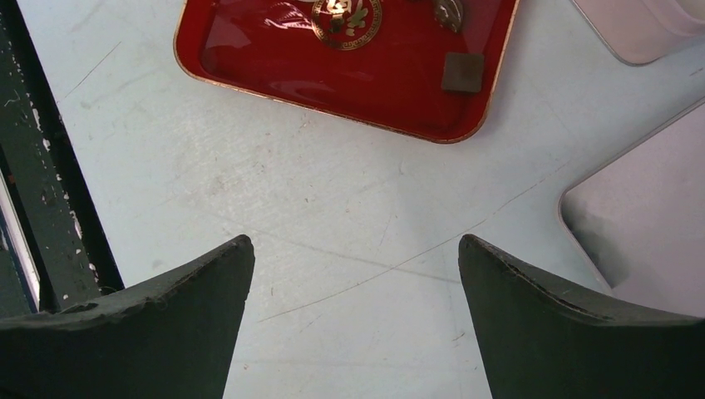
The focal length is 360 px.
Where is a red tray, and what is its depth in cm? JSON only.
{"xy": [250, 47], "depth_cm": 28.6}
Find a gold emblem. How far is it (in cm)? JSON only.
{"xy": [346, 18], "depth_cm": 27.8}
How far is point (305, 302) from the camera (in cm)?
27.7
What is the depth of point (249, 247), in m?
0.147
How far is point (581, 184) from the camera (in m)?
0.261
